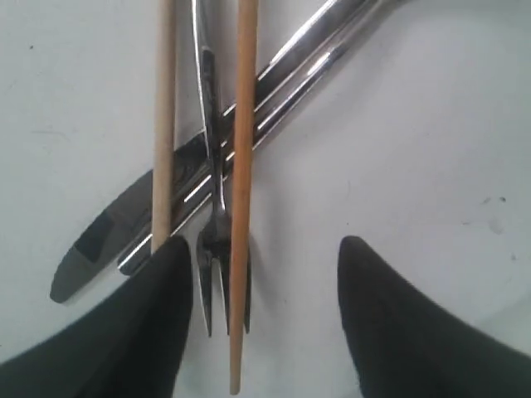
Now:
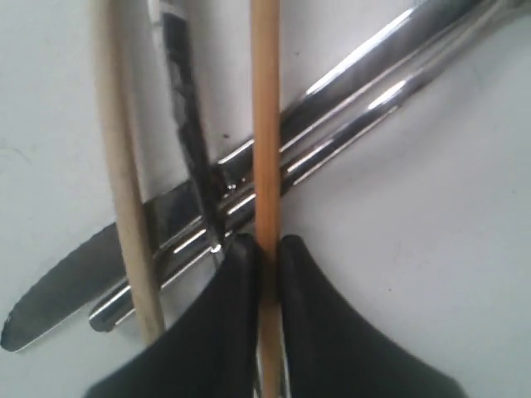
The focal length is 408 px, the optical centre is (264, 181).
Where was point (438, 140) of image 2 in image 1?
[363, 105]
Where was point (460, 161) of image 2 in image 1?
[382, 118]
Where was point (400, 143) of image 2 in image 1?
[336, 110]
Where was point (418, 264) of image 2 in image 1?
[366, 201]
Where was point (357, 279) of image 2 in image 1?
[321, 218]
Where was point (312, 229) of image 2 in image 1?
[282, 182]
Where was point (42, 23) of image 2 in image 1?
[76, 51]
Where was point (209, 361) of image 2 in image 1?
on the gripper
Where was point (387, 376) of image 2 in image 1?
on the gripper
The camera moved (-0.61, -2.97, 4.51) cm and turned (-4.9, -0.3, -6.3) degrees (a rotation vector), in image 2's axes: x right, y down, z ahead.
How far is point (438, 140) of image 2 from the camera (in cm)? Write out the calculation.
In image 1: (363, 105)
Lens distortion: small
With the camera's turn undone = (363, 105) rotated by (4.9, 0.3, 6.3) degrees = (377, 80)
Parallax in x = 377 − 438 = -61 px
Pixels from centre = 377 − 264 = 113 px
Depth = (focal length × move right − pixels from centre × move ahead) / parallax = (408 × (-0.61) − 113 × 4.51) / (-61) = (-248.88 − 509.63) / (-61) = -758.51 / (-61) = 12.4 cm
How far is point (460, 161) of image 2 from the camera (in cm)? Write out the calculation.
In image 1: (382, 118)
Lens distortion: small
With the camera's turn undone = (382, 118) rotated by (4.9, 0.3, 6.3) degrees = (394, 95)
Parallax in x = 394 − 460 = -66 px
Pixels from centre = 394 − 264 = 130 px
Depth = (focal length × move right − pixels from centre × move ahead) / parallax = (408 × (-0.61) − 130 × 4.51) / (-66) = (-248.88 − 586.3) / (-66) = -835.18 / (-66) = 12.7 cm
